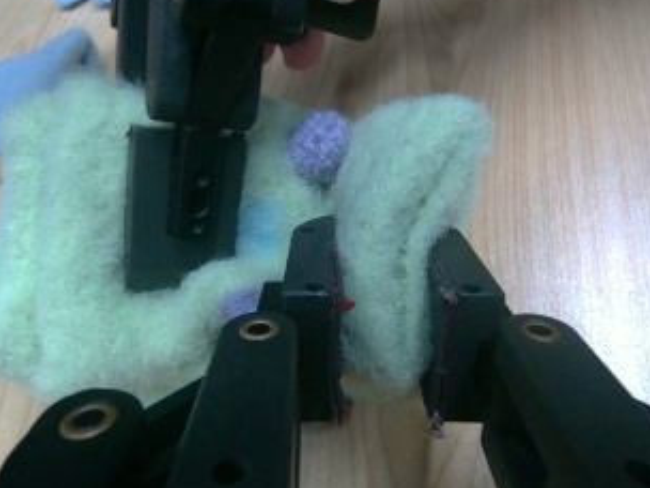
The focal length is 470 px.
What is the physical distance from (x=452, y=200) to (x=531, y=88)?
0.299 feet

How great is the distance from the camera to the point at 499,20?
0.573ft

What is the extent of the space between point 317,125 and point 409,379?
0.182 ft

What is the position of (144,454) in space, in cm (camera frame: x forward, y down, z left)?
(6.0, 2.7, 2.3)

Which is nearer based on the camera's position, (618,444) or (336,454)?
(618,444)

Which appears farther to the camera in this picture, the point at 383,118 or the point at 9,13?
the point at 9,13

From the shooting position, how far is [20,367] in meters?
0.085

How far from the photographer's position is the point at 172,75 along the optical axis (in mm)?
72

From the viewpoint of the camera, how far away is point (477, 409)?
3.12 inches

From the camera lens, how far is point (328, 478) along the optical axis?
0.363ft

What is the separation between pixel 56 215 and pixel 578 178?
0.441 feet

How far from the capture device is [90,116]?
3.86 inches

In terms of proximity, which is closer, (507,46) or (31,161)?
(31,161)

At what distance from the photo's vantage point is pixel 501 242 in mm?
130

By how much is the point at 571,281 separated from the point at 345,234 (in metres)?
0.069

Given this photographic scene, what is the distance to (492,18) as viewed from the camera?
0.176 meters

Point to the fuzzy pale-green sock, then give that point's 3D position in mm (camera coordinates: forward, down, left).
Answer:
(204, 307), at (87, 12, 22)

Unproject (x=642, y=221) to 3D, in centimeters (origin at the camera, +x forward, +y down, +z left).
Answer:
(12.4, -0.6, -8.6)
